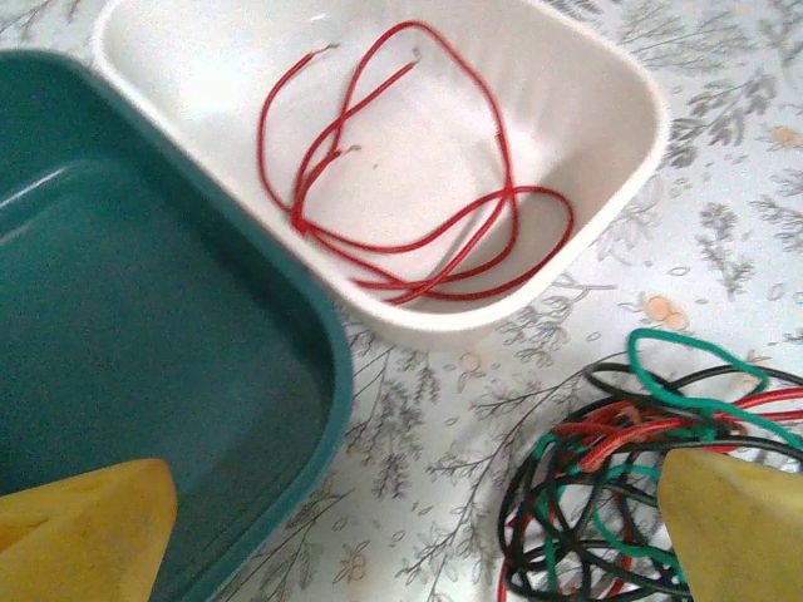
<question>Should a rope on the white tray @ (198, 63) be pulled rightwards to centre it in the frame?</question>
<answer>yes</answer>
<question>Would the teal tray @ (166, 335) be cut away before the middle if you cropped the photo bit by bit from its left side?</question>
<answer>yes</answer>
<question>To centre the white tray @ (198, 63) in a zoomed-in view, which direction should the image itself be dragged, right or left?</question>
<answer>right</answer>
